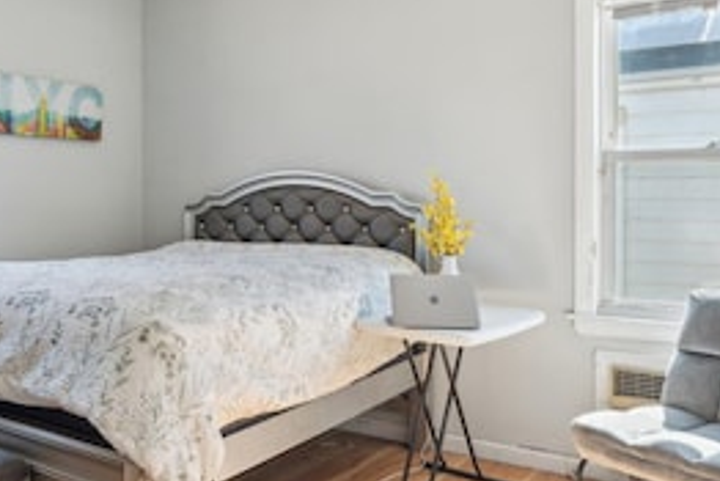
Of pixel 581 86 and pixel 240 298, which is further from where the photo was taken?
pixel 581 86

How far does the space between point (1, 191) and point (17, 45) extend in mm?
821

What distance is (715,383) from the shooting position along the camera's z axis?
3.29m

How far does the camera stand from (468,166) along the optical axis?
4.05m

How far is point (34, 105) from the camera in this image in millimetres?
4125

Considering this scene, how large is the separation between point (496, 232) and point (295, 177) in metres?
1.08

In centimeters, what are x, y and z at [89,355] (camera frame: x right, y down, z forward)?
(-80, 35, 227)

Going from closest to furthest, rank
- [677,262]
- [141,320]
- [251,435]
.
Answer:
[141,320]
[251,435]
[677,262]

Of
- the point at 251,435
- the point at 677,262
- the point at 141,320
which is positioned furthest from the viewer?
the point at 677,262

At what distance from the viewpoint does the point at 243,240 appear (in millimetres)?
4532

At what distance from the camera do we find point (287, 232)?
4400mm

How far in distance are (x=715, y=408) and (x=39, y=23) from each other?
3.61 m

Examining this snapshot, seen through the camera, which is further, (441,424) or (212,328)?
(441,424)

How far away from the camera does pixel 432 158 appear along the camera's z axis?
412 centimetres

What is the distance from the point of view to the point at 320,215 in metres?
4.32

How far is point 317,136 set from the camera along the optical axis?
440cm

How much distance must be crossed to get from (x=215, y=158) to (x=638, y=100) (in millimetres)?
2223

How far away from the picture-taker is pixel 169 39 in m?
4.84

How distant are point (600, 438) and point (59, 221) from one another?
2951 millimetres

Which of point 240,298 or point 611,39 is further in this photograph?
point 611,39

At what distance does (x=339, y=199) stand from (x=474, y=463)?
1433 millimetres

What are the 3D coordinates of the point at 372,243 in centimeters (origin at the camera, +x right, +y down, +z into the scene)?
(3, 1, 418)

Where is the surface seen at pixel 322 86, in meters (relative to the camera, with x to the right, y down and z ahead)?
(-0.22, -0.84, 4.37)
